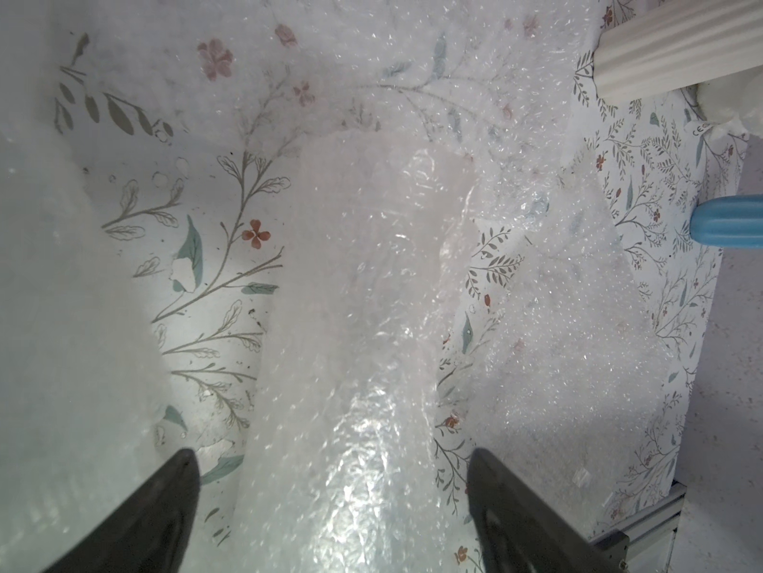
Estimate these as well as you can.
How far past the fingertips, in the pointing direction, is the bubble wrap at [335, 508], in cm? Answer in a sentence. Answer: Projected onto the approach axis, the distance from the fingertips to the bubble wrap at [335, 508] comes to 1.2 cm.
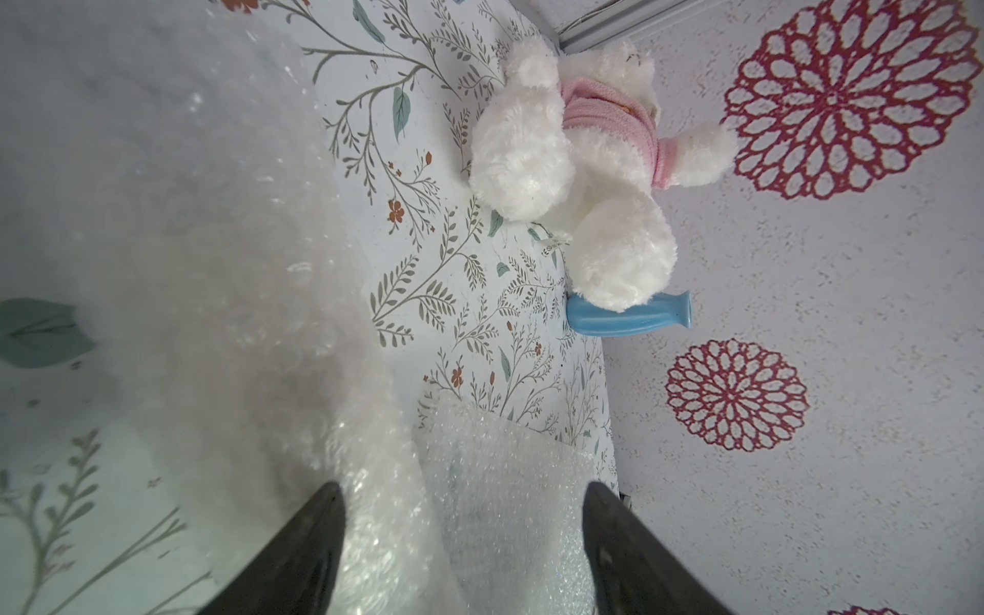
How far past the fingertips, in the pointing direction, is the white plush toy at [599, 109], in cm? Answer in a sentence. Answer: Projected onto the approach axis, the distance from the fingertips to the white plush toy at [599, 109] comes to 29.3 cm.
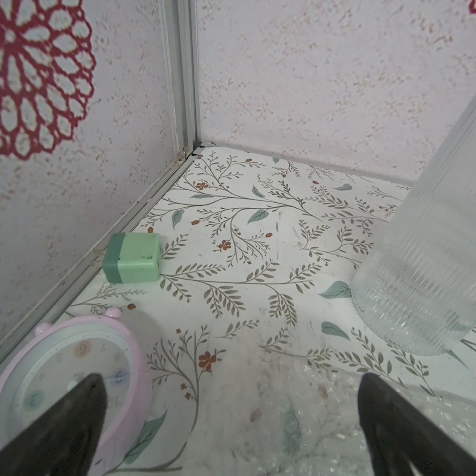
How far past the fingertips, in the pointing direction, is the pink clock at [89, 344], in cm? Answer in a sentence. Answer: Projected onto the approach axis, the distance from the fingertips to the pink clock at [89, 344] comes to 6.7 cm.
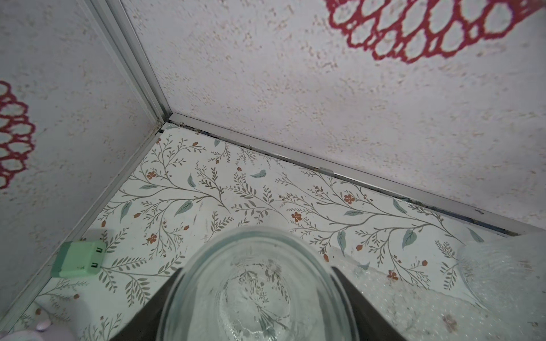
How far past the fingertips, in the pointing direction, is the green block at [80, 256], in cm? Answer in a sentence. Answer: Projected onto the approach axis, the distance from the fingertips to the green block at [80, 256] comes to 11.1 cm.
